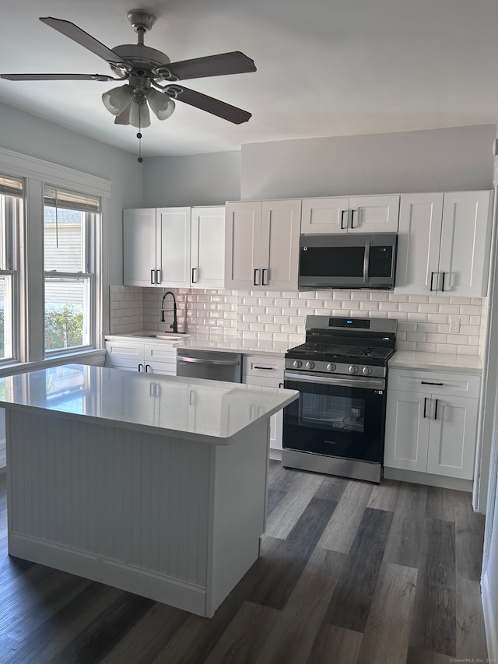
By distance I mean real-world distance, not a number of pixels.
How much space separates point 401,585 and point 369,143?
335 centimetres

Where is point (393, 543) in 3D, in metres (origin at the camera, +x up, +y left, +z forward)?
(-1.22, -0.83, 2.99)

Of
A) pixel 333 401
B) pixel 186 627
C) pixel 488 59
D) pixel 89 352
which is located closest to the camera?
pixel 186 627

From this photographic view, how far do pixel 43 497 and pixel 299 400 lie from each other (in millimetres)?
2058

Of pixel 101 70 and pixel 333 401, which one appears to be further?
pixel 333 401

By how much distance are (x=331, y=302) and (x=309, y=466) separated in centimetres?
144

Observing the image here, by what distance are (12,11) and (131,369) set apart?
3.13m

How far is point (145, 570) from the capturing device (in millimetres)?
2395

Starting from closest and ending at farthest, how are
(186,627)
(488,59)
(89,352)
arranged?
1. (186,627)
2. (488,59)
3. (89,352)

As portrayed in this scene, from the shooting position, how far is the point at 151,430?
6.55 feet

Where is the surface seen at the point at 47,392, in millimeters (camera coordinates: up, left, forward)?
(-294, 975, 2518)

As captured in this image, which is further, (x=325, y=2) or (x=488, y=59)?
(x=488, y=59)

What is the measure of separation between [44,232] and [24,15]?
2.06 m

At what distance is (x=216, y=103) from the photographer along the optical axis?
7.86 feet

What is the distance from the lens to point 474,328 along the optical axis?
4.14 meters

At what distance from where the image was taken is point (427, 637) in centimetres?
220

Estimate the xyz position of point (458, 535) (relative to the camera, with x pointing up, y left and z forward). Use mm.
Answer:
(-1219, -1254, 3105)

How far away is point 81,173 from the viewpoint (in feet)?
14.9

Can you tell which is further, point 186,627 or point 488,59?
point 488,59

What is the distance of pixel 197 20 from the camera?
2471 mm

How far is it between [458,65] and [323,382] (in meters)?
2.24

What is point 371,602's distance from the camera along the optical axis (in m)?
2.43

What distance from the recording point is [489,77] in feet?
9.94
